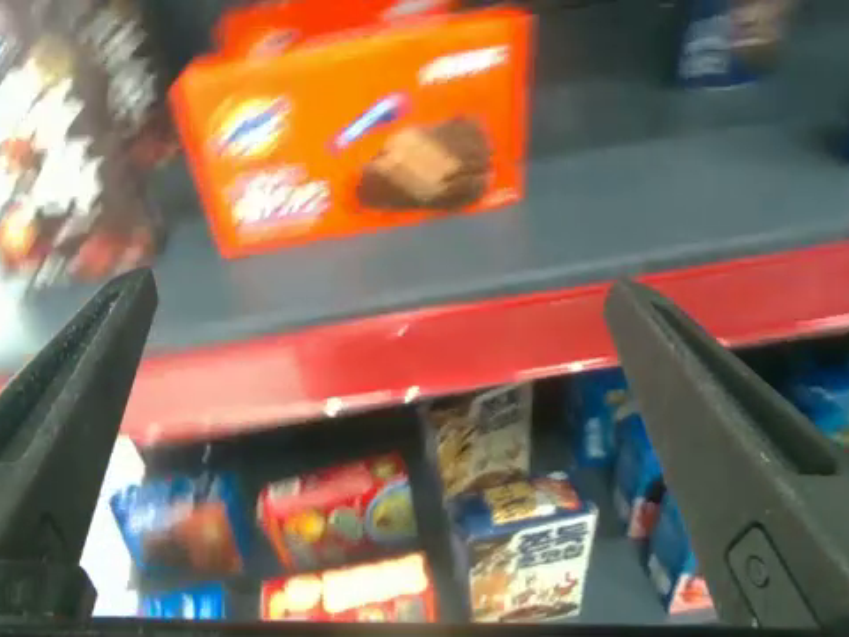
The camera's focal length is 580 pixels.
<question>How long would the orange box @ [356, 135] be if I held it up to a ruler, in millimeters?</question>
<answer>182</answer>
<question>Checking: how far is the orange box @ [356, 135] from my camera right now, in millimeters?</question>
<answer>310</answer>
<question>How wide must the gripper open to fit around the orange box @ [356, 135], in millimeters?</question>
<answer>103</answer>
